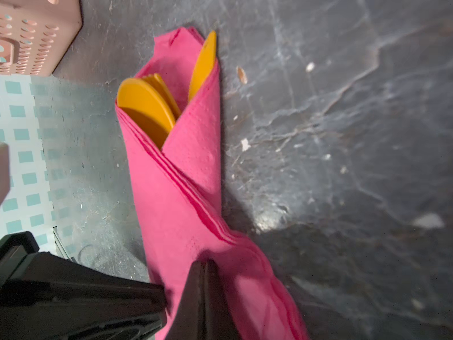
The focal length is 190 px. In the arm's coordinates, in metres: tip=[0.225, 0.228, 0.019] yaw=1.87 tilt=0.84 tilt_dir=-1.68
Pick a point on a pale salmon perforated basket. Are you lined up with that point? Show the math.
Pale salmon perforated basket: pixel (15, 36)
Where the gripper would land if lowered vertically: (214, 265)
Error right in the image ≈ -0.207 m
Error up in the image ≈ 0.147 m
Image right, in the arm's axes = (cos(yaw), sin(yaw)) = (cos(1.87), sin(1.87)) = (-0.295, 0.956)
Image up, in the arm's axes = (-sin(yaw), cos(yaw)) = (-0.956, -0.295)
Move = error right × image right + error up × image up = -0.207 × (-0.295, 0.956) + 0.147 × (-0.956, -0.295) = (-0.079, -0.241) m
Target = tip + move = (0.225, 0.228) + (-0.079, -0.241) = (0.146, -0.013) m
Length of the move = √((-0.079)² + (-0.241)²) = 0.254 m
Lined up (within 0.02 m)? 0.254 ≥ 0.02, so no
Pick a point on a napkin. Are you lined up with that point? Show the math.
Napkin: pixel (175, 176)
Where the gripper would land if lowered vertically: (214, 265)
Error right in the image ≈ -0.006 m
Error up in the image ≈ 0.047 m
Image right, in the arm's axes = (cos(yaw), sin(yaw)) = (cos(1.87), sin(1.87)) = (-0.295, 0.956)
Image up, in the arm's axes = (-sin(yaw), cos(yaw)) = (-0.956, -0.295)
Move = error right × image right + error up × image up = -0.006 × (-0.295, 0.956) + 0.047 × (-0.956, -0.295) = (-0.043, -0.020) m
Target = tip + move = (0.225, 0.228) + (-0.043, -0.020) = (0.182, 0.208) m
Length of the move = √((-0.043)² + (-0.020)²) = 0.047 m
Lined up (within 0.02 m)? 0.047 ≥ 0.02, so no
